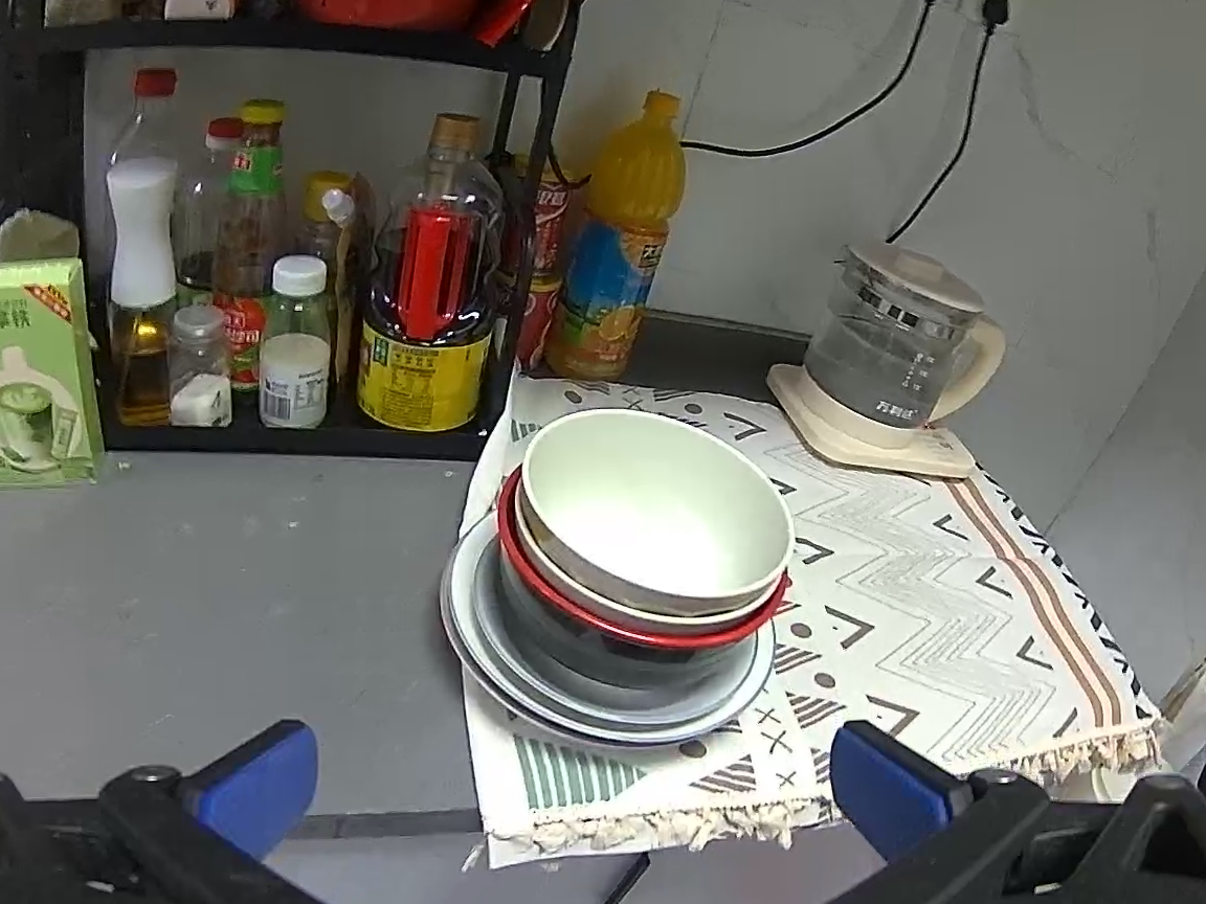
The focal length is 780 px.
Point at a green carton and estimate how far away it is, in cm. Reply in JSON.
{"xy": [17, 317], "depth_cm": 37.9}
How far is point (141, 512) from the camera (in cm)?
47.9
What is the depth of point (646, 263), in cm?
64.9
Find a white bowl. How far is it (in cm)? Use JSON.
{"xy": [650, 511], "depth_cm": 46.5}
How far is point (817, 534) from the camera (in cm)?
63.3
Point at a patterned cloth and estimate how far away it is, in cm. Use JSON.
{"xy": [930, 615], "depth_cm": 59.2}
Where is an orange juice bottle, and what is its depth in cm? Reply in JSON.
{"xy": [633, 195], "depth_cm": 60.5}
